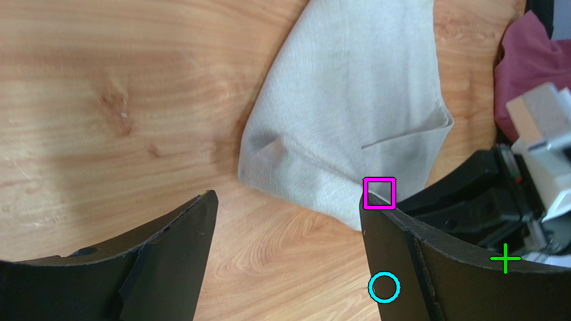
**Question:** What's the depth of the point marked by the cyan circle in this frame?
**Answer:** Around 11 cm.

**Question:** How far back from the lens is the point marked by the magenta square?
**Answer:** Estimated at 30 cm.

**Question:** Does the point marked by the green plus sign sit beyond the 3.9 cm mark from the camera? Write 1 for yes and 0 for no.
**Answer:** 1

